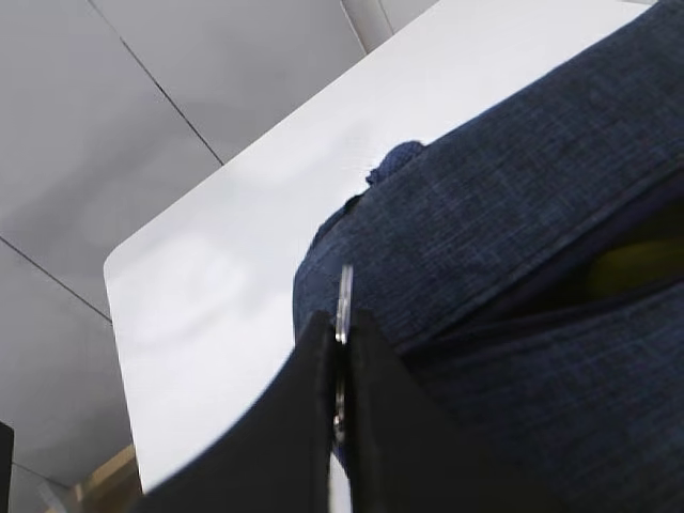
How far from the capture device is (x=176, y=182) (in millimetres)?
1126

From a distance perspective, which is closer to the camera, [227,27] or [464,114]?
[464,114]

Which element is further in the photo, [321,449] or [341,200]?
[341,200]

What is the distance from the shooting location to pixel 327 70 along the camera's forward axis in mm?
1207

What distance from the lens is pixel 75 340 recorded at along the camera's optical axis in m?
1.190

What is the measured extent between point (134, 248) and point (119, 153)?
0.451 metres

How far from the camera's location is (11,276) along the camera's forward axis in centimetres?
105.7

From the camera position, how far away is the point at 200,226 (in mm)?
627

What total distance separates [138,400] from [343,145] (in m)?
0.331

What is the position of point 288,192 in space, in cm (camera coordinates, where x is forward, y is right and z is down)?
(58.1, -6.2, -4.9)

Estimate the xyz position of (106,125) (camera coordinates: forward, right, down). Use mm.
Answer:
(1006, -454, -213)

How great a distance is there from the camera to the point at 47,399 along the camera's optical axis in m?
1.225

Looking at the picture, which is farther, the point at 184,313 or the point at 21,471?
the point at 21,471

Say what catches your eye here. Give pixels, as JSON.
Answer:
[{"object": "ring", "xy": [342, 299]}]

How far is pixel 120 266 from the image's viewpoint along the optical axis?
0.652 metres

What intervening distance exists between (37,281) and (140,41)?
53.2 centimetres

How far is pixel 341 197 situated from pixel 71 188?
0.732 meters

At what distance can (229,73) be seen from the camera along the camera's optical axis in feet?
3.593
